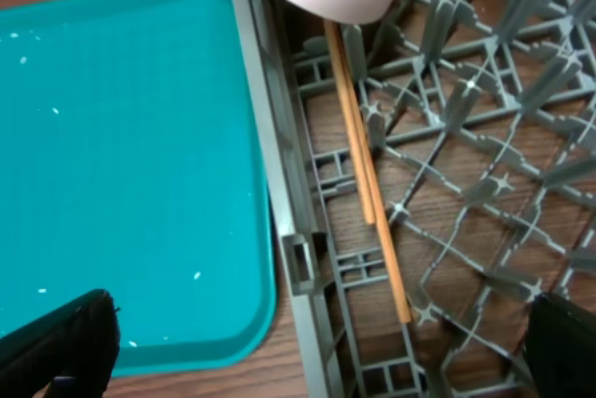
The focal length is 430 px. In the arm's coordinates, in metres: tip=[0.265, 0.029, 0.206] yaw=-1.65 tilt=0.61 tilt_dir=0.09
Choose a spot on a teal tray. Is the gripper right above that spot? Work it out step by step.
Teal tray: pixel (83, 179)
Where the gripper would land: (358, 259)
Error right in the image ≈ -0.221 m
Error up in the image ≈ 0.059 m
Image right, in the arm's axes = (cos(yaw), sin(yaw)) = (cos(-1.65), sin(-1.65)) = (-0.079, -0.997)
Image up, in the arm's axes = (-sin(yaw), cos(yaw)) = (0.997, -0.079)
Move = error right · image right + error up · image up = -0.221 · (-0.079, -0.997) + 0.059 · (0.997, -0.079) = (0.076, 0.216) m
Goal = tip + move = (0.265, 0.029) + (0.076, 0.216) = (0.341, 0.245) m
Distance to move = √(0.076² + 0.216²) = 0.229 m
Lined up (within 0.02 m)? 0.229 ≥ 0.02, so no
